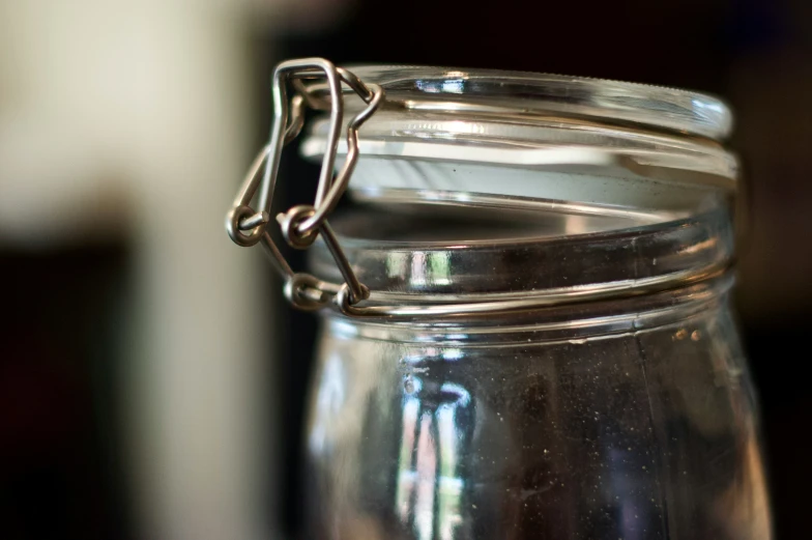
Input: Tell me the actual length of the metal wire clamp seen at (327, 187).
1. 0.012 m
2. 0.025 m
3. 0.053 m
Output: 3
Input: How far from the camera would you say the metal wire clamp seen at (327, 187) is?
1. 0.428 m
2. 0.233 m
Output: 2
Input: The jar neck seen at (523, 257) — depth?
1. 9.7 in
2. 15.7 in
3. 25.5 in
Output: 1
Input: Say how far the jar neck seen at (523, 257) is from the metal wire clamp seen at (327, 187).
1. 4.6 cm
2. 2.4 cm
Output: 1
